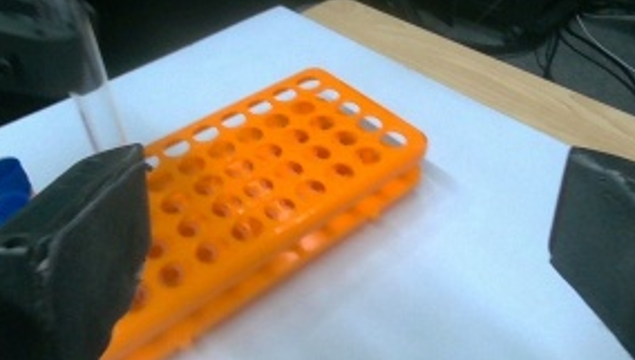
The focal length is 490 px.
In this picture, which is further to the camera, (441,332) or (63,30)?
(441,332)

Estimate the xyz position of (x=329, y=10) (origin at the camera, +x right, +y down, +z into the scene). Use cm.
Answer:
(1.5, -21.3, 59.4)

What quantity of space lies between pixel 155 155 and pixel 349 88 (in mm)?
146

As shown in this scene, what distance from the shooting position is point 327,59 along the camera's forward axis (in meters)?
0.478

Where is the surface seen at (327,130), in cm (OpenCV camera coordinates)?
(0.7, -3.3, 32.6)

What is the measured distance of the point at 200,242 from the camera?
0.266 meters

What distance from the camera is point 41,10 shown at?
0.143 metres

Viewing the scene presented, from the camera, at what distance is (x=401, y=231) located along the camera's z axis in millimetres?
325

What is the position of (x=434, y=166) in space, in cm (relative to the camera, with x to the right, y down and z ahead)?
(8.7, -1.0, 36.5)

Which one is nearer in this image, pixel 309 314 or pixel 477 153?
pixel 309 314

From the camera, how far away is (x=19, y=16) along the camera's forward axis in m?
0.149

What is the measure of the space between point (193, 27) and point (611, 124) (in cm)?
109.2

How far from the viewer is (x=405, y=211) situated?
337 mm

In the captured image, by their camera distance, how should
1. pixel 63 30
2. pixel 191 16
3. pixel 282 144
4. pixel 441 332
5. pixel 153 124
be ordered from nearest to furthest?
pixel 63 30
pixel 441 332
pixel 282 144
pixel 153 124
pixel 191 16

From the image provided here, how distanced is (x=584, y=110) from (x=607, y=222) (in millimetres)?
406

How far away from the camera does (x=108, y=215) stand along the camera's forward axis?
77mm

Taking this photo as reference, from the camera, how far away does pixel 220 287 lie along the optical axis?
254mm

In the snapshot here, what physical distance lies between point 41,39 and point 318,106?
0.726 ft

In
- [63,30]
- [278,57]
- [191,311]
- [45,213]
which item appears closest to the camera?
[45,213]

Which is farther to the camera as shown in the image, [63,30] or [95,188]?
[63,30]

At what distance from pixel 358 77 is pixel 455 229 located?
0.190m

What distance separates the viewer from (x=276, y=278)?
11.13 inches

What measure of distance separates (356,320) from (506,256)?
0.337 ft
